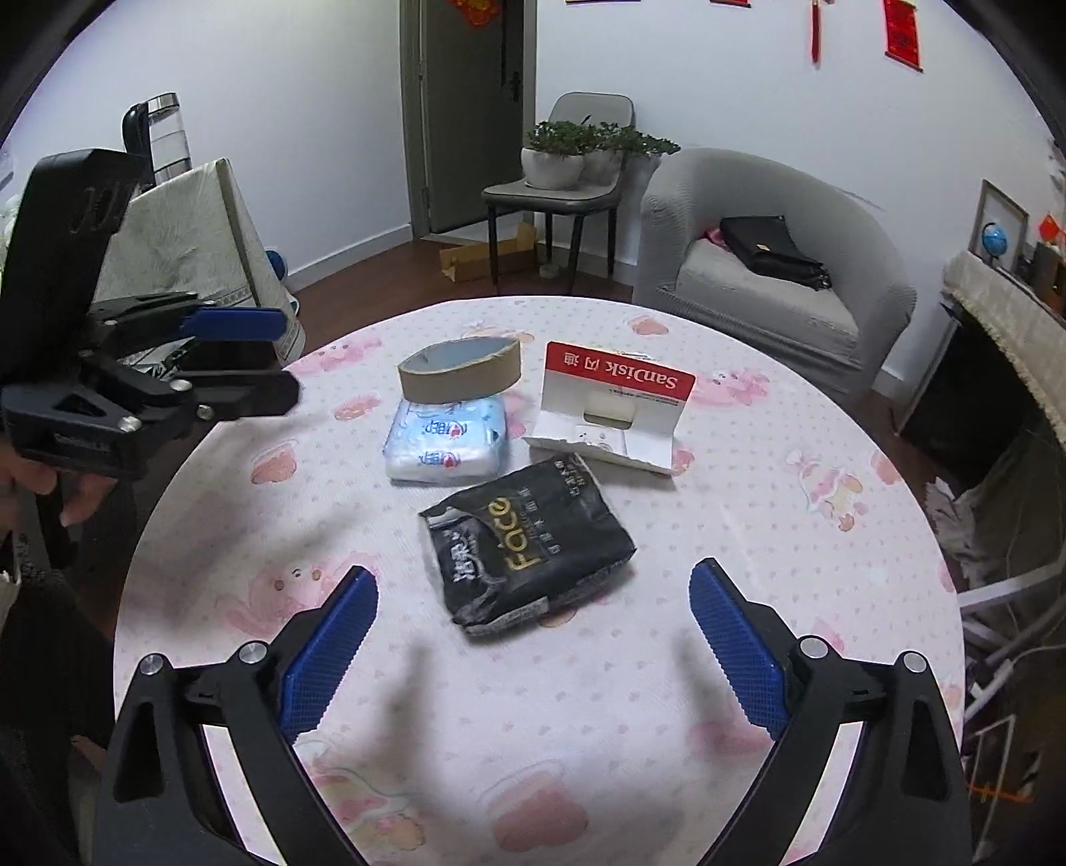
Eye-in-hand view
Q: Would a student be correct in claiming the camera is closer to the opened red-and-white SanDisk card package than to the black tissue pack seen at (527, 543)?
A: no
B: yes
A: A: no
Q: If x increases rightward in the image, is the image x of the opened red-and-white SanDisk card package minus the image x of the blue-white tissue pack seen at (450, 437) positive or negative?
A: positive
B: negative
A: A: positive
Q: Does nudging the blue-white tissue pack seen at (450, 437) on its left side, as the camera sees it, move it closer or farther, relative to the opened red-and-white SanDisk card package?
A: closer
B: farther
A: A: closer
